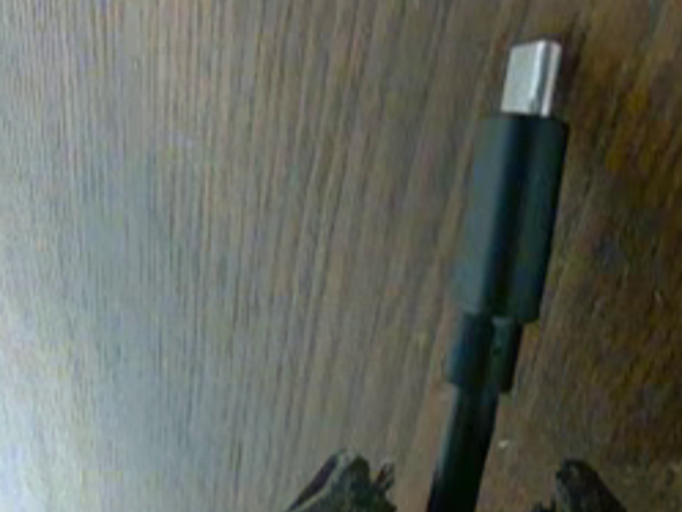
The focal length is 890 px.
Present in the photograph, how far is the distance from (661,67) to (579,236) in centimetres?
2.2

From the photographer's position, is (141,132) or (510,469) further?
(141,132)

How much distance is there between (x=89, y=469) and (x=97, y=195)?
11.0 cm

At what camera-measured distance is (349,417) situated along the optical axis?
5.62 inches

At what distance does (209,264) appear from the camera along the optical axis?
15.9cm

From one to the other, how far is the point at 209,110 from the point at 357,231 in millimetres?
34

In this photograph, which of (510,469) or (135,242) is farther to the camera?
(135,242)

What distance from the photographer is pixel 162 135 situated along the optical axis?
0.154 metres

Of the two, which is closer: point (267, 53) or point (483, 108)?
point (483, 108)

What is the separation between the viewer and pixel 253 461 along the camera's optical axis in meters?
0.178

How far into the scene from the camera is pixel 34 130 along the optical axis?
19.9 cm

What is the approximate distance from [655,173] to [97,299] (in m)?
0.154

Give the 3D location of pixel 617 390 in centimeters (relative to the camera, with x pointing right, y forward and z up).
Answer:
(3.0, 9.6, -1.5)

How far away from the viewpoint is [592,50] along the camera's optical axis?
80mm

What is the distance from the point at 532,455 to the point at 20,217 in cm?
15.8

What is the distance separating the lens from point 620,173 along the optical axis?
0.274 feet

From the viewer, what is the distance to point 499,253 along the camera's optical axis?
0.080m

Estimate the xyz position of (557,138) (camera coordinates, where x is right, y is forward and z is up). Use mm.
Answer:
(20, 80, 11)

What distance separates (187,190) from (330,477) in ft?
0.257

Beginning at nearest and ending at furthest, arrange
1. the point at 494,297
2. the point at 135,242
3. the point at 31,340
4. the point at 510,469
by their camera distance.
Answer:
the point at 494,297, the point at 510,469, the point at 135,242, the point at 31,340

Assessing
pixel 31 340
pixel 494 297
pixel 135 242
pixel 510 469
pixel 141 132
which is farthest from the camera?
pixel 31 340

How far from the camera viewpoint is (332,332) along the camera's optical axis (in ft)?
0.448

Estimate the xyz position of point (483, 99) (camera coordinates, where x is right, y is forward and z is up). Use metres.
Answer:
(0.015, 0.094, 0.017)
